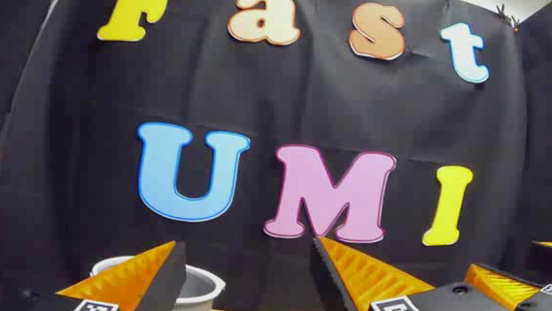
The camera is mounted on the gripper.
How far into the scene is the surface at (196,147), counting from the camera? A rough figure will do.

0.89 m

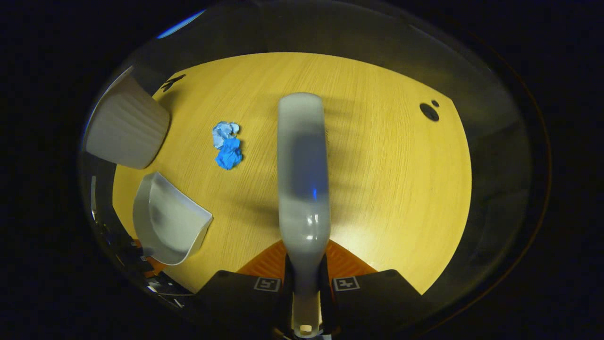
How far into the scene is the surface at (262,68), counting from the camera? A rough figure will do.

0.27 m

